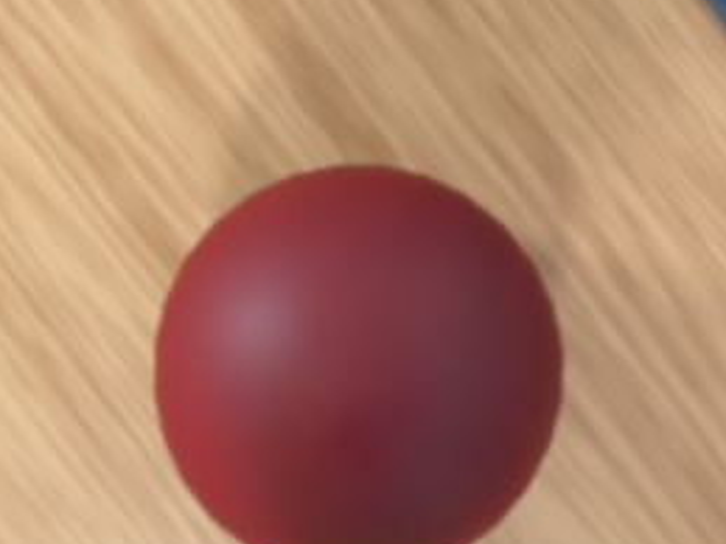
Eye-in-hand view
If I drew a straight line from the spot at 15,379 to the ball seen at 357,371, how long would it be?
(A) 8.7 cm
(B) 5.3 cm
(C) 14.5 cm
A
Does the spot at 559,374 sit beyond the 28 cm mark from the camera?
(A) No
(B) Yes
A
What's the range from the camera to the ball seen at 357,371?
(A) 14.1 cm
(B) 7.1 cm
A
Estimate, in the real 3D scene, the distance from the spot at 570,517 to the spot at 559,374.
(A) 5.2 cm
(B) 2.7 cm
A
